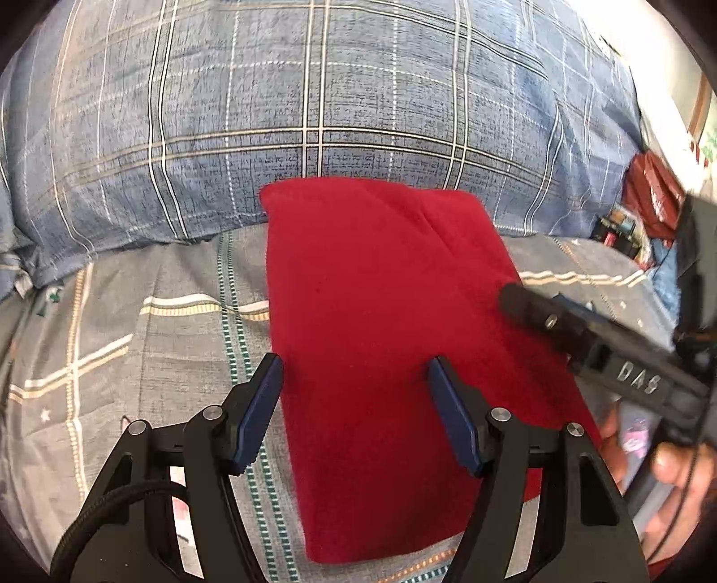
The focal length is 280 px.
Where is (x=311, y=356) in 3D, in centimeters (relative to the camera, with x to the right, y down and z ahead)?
(-2.0, 3.0, 13.0)

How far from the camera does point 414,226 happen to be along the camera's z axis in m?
0.181

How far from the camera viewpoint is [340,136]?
0.233 metres

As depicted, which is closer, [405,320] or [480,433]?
[480,433]

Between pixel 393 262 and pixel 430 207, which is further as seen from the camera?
pixel 430 207

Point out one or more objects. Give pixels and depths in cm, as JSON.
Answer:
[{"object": "folded red cloth", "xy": [381, 323], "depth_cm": 13.7}, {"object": "blue pillow", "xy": [314, 103], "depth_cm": 21.1}, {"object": "bed", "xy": [157, 350], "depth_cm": 16.3}]

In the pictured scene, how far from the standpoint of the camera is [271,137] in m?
0.217

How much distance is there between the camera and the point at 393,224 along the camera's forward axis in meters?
0.178

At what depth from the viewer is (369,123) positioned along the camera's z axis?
23.2 cm

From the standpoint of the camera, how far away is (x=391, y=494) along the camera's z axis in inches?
3.70

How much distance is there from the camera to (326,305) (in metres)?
0.143

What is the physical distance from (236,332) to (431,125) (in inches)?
10.60

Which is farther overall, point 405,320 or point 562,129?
point 562,129

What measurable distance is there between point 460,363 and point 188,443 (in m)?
0.120

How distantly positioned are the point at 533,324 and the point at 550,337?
0.013m

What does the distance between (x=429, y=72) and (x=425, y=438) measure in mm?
317

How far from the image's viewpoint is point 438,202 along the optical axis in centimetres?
20.5

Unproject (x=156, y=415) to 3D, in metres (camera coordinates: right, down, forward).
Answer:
(-0.128, 0.079, 0.133)
